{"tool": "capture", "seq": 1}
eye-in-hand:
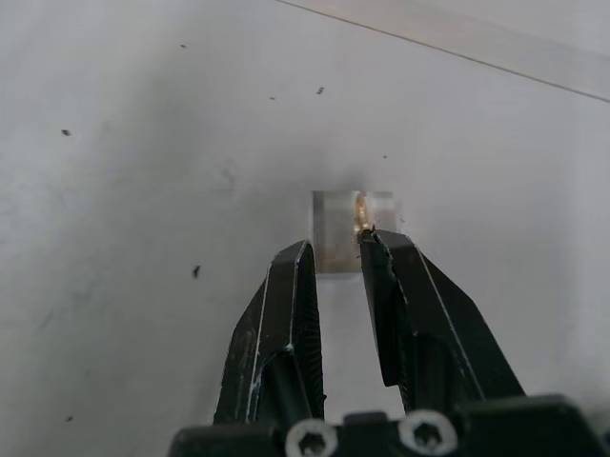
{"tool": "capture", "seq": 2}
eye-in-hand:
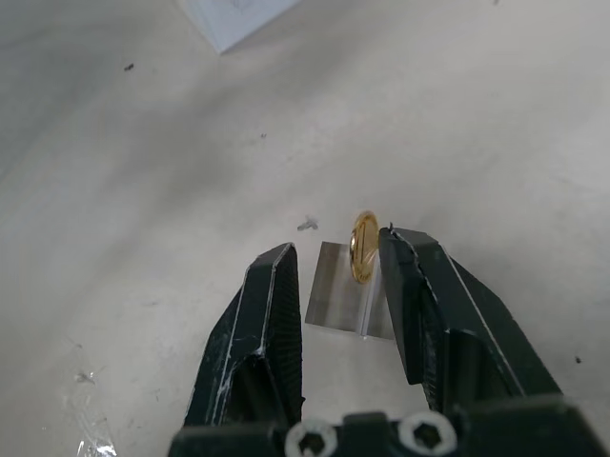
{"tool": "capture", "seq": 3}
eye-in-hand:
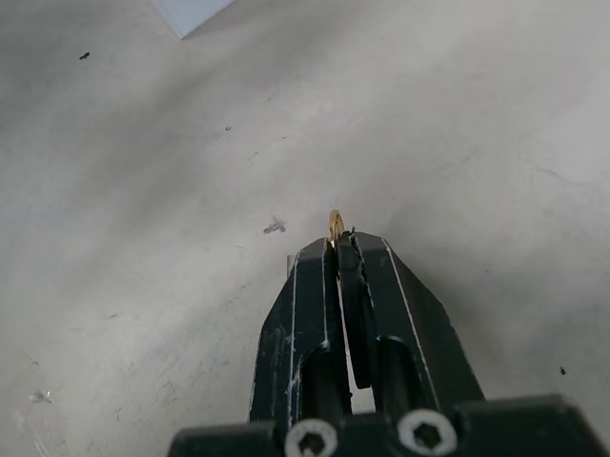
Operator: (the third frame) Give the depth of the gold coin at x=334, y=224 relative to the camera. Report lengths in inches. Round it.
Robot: I'd estimate 5 inches.
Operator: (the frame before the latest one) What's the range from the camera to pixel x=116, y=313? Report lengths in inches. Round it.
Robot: Close to 6 inches.
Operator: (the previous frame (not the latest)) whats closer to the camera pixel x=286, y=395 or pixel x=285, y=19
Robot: Pixel x=286, y=395, by the look of it.
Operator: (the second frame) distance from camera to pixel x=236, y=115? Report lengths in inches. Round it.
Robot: Pixel x=236, y=115 sits about 7 inches away.
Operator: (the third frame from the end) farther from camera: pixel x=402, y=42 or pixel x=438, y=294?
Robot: That would be pixel x=402, y=42.
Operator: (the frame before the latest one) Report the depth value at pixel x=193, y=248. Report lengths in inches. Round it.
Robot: About 6 inches.
